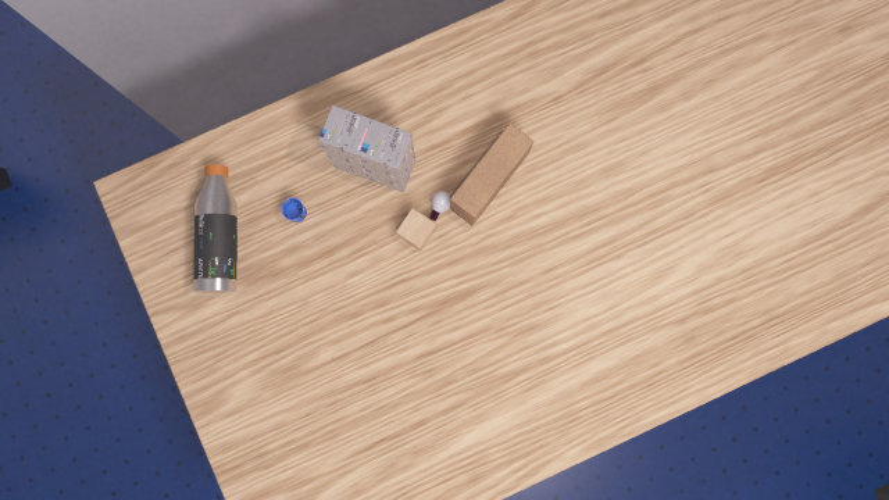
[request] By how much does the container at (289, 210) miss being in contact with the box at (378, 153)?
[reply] 66 mm
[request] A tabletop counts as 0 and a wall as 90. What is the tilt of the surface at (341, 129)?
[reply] 0°
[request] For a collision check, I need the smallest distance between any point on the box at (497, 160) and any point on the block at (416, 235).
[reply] 31 mm
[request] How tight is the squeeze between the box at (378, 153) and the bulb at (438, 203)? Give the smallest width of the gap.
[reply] 40 mm
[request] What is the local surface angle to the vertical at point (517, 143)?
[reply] 90°
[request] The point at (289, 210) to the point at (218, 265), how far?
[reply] 123 mm
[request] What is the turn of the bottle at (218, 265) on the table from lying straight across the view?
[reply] 89°
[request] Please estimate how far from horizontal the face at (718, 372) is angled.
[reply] 0°
